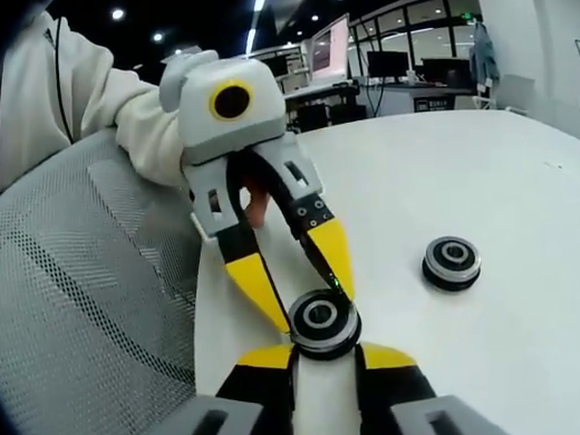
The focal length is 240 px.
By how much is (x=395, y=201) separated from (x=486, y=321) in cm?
15.8

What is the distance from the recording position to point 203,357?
0.441 feet

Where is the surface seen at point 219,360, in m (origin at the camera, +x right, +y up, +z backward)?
(-0.050, -0.093, -0.131)

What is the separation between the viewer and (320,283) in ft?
0.55

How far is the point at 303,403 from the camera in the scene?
9.7 cm

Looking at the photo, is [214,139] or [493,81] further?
[493,81]

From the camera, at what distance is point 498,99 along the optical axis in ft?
4.56

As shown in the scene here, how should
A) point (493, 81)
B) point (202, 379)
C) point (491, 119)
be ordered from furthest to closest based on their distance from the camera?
point (493, 81), point (491, 119), point (202, 379)

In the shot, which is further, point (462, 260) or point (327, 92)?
point (327, 92)

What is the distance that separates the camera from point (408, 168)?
0.29 metres

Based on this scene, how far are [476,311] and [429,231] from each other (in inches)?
3.50

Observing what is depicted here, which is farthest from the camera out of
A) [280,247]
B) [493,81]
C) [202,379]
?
[493,81]

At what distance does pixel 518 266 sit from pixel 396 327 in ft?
0.39

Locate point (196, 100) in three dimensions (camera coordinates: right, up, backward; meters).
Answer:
(-0.058, 0.070, -0.123)

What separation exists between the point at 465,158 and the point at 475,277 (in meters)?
0.27

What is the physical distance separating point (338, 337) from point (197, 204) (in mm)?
117

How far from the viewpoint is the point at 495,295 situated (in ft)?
0.35

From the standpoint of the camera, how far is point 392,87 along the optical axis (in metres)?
1.89

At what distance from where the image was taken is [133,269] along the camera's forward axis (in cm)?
18.5

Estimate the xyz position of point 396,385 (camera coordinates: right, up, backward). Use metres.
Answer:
(0.036, -0.060, -0.062)

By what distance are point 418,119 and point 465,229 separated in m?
0.50

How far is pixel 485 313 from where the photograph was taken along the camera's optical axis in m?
0.10

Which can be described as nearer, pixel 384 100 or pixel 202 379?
pixel 202 379
